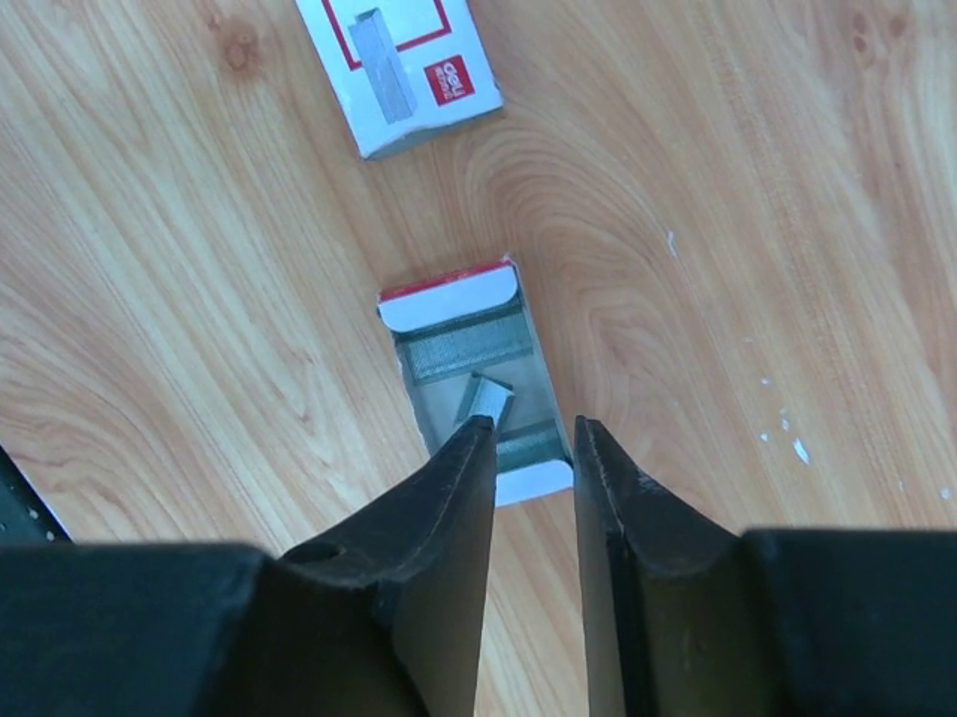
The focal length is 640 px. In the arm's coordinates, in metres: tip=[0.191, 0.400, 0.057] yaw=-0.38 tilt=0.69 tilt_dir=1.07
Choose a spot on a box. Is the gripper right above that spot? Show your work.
Box: at (398, 45)
Going straight down, the gripper lands at: (503, 392)
Error right in the picture: about -0.025 m
Error up in the picture: about 0.091 m
Picture right, in the arm's axes = (cos(yaw), sin(yaw)) = (cos(-0.38), sin(-0.38)) = (0.929, -0.371)
Picture up, in the arm's axes = (-sin(yaw), cos(yaw)) = (0.371, 0.929)
Move = error right * picture right + error up * picture up = -0.025 * (0.929, -0.371) + 0.091 * (0.371, 0.929) = (0.011, 0.094) m
New position = tip + move = (0.191, 0.400) + (0.011, 0.094) = (0.202, 0.494) m
Length of the move = sqrt(0.011^2 + 0.094^2) = 0.095 m
Lined up (within 0.02 m)? 0.095 >= 0.02, so no
